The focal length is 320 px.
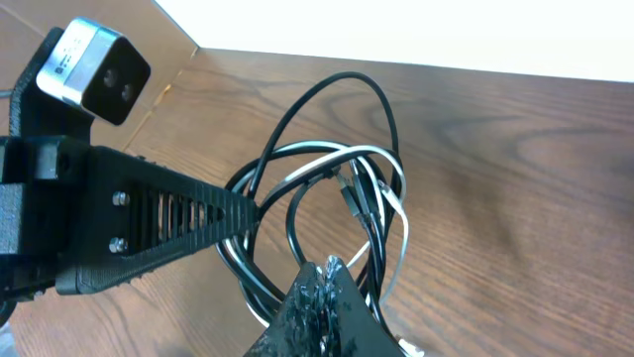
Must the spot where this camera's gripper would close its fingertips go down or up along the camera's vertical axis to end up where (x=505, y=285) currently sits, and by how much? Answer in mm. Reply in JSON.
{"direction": "down", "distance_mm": 74}

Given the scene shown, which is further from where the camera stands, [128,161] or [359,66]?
[359,66]

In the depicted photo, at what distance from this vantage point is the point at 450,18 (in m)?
0.40

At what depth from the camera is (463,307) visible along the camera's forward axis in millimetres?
330

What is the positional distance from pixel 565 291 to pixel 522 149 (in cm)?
15.8

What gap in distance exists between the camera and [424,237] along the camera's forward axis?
1.246 ft

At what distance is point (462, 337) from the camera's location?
31.9 centimetres

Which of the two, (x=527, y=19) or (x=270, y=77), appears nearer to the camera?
(x=527, y=19)

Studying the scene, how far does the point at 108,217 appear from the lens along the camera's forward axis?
144 mm

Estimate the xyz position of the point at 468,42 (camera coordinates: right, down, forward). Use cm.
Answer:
(20.1, -17.6, 41.6)

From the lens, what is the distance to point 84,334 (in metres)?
0.58

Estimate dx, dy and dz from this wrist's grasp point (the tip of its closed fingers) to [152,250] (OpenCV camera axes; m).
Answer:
(-0.075, -0.001, 0.054)

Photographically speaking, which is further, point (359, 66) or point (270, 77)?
point (270, 77)

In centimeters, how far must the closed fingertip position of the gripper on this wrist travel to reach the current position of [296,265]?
36.0

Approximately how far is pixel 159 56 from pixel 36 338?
2.229ft

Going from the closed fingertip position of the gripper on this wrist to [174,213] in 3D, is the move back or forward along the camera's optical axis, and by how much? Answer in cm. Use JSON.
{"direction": "forward", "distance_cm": 6.2}

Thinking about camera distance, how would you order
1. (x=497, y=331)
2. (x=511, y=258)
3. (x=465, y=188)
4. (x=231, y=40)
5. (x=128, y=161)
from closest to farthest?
(x=128, y=161)
(x=497, y=331)
(x=511, y=258)
(x=465, y=188)
(x=231, y=40)

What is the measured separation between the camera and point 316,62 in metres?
0.61

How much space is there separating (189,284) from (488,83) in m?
0.54

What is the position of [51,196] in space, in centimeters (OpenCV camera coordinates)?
(-10.9, 0.8, 13.1)

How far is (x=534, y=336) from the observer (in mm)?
294

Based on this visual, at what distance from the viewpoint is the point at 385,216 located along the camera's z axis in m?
0.19

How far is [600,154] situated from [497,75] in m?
0.16

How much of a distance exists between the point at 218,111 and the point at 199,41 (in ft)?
0.93

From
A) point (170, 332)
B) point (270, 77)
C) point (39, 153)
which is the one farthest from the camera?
point (270, 77)

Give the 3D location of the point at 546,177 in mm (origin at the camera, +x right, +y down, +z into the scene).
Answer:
(254, 0, 348)

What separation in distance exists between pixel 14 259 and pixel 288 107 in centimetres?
50.5
